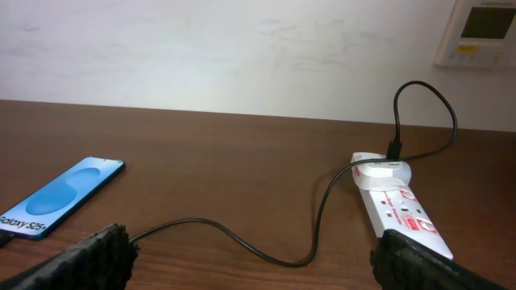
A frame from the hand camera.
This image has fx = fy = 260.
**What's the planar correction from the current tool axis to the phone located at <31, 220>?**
267 millimetres left; 139 millimetres down.

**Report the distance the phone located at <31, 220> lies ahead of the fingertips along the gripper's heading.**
168 millimetres.

